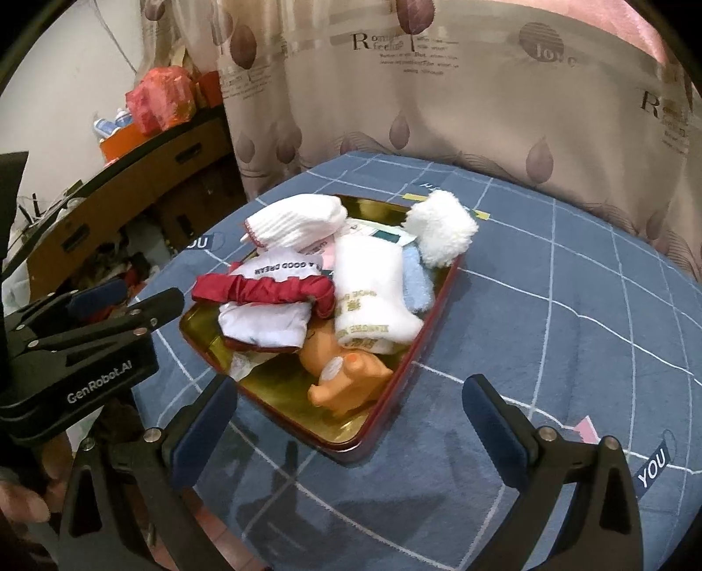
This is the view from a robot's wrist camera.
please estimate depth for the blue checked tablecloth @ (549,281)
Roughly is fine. As far as I can tell, the blue checked tablecloth @ (549,281) is 24 cm from the camera.
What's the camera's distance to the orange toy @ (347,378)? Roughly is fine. In this image, the depth of the orange toy @ (347,378) is roughly 15 cm.
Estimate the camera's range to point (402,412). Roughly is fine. Point (402,412) appears at a camera distance of 17 cm.
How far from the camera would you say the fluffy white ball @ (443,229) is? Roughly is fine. Seen from the camera, the fluffy white ball @ (443,229) lies at a depth of 20 cm.
